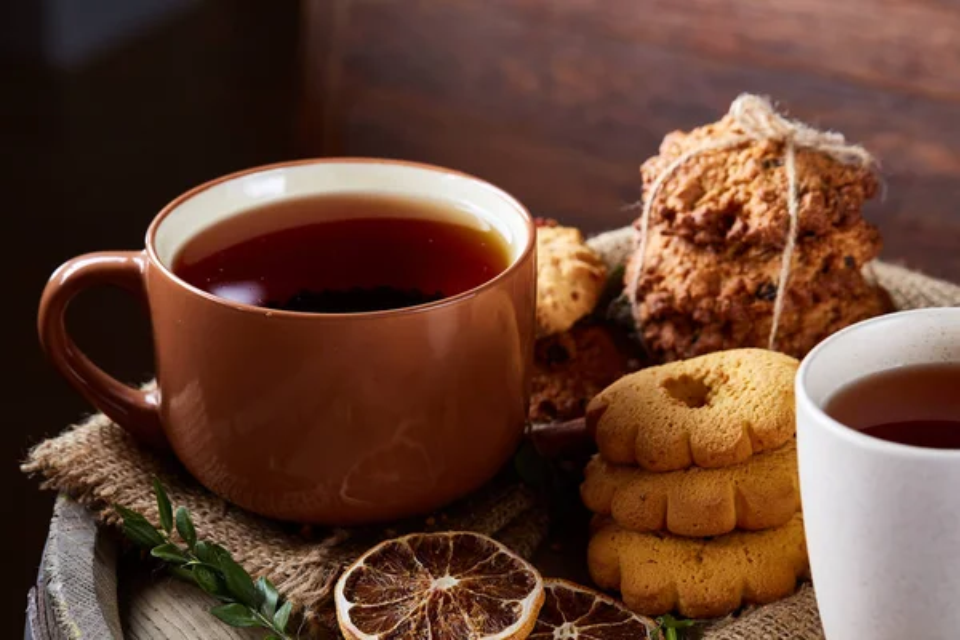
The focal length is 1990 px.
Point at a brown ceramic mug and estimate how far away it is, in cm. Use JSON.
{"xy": [322, 367], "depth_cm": 53.2}
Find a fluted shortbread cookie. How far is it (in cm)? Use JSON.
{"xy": [698, 568], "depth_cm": 54.4}
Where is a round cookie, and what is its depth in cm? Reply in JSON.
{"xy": [698, 495], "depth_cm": 54.0}
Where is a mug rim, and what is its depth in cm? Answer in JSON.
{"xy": [349, 314], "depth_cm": 52.8}
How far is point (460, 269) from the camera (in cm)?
58.3
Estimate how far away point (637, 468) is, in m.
0.559
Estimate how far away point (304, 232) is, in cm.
59.7
